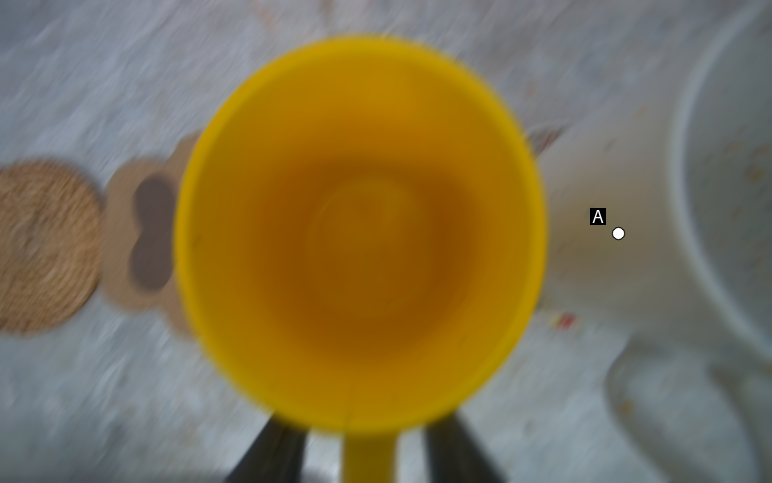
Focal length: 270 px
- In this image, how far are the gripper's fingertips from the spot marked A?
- about 0.09 meters
